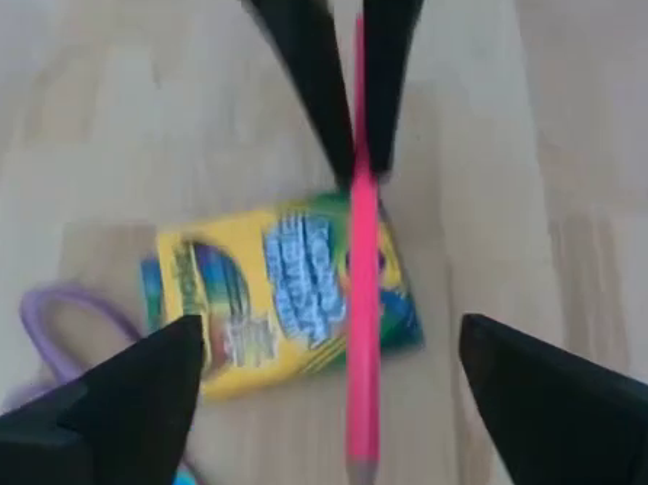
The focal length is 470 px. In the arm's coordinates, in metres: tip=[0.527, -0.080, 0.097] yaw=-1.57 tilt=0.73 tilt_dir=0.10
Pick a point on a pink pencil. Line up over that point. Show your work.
Pink pencil: pixel (363, 353)
Where the gripper would land: (335, 338)
Offset right in the picture ≈ 0.006 m
Offset up in the picture ≈ -0.004 m
Picture right, in the arm's axes = (cos(yaw), sin(yaw)) = (cos(-1.57), sin(-1.57)) = (0.001, -1.000)
Picture up, in the arm's axes = (-sin(yaw), cos(yaw)) = (1.000, 0.001)
Move = offset right × picture right + offset up × picture up = 0.006 × (0.001, -1.000) + (-0.004) × (1.000, 0.001) = (-0.004, -0.006) m
Target = tip + move = (0.527, -0.080) + (-0.004, -0.006) = (0.523, -0.086) m
Distance to move = √((-0.004)² + (-0.006)²) = 0.007 m
Lined up to begin with (within 0.02 m)? 0.007 < 0.02, so yes
